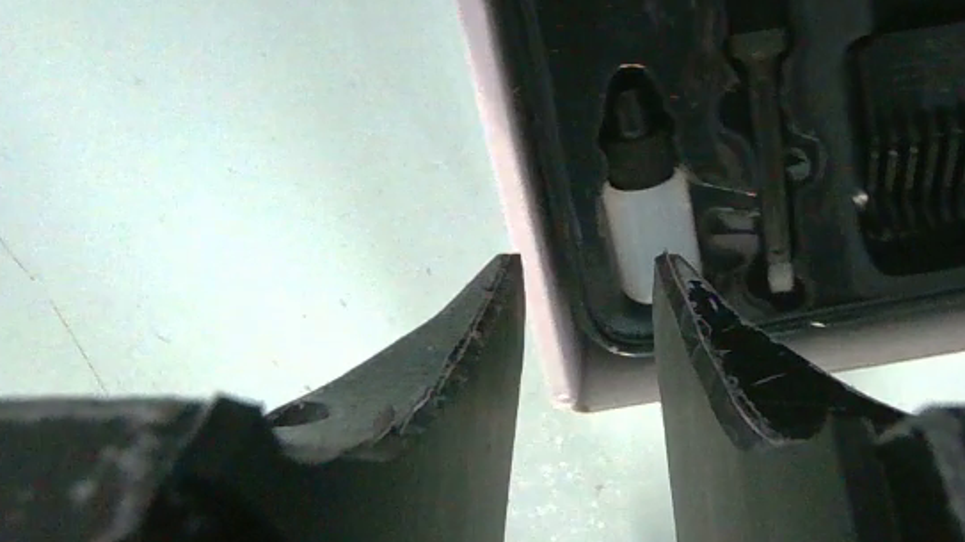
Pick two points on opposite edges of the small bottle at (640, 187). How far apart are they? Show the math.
True size ≈ 2.0 cm
Edge pixels: (602, 195), (684, 179)
Apparent size = √((684 − 602)² + (195 − 179)²) = 84 px
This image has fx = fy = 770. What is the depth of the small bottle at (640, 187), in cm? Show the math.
Distance = focal length × true size ÷ apparent size = 770 × 2.0 ÷ 84 = 18.3 cm
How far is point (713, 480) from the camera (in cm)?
7.5
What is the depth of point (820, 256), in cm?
18.9
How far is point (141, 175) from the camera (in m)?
0.232
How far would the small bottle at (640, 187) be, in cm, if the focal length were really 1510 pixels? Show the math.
Distance = focal length × true size ÷ apparent size = 1510 × 2.0 ÷ 84 = 36.0 cm
